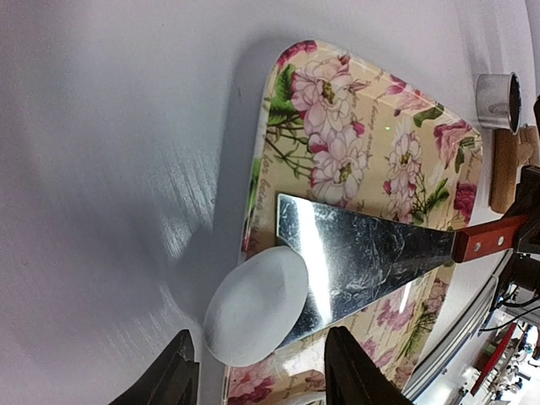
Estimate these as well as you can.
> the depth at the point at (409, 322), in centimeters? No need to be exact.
21
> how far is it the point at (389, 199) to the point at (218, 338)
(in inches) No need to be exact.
5
